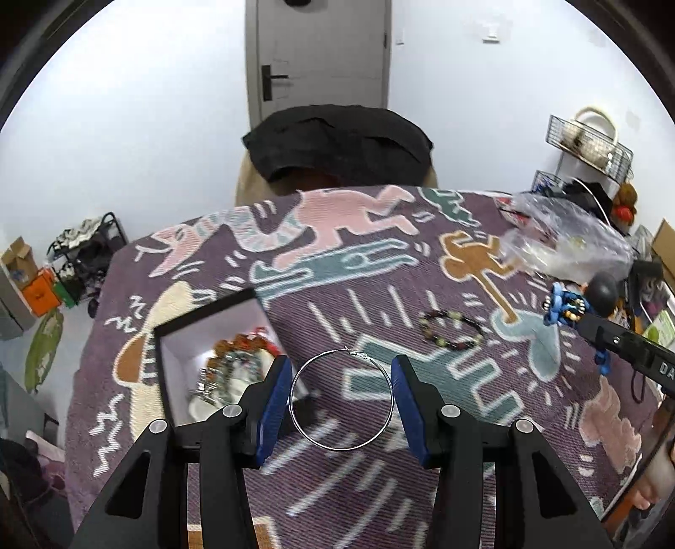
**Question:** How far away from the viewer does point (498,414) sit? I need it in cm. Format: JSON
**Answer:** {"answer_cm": 19.0}

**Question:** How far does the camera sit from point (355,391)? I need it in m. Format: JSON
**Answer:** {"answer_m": 0.214}

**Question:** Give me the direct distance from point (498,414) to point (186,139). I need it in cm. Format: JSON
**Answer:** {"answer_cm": 171.9}

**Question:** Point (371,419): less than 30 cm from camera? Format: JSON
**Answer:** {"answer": true}

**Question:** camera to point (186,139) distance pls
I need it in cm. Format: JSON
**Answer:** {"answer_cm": 112.0}

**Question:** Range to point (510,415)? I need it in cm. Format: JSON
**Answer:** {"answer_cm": 18.7}

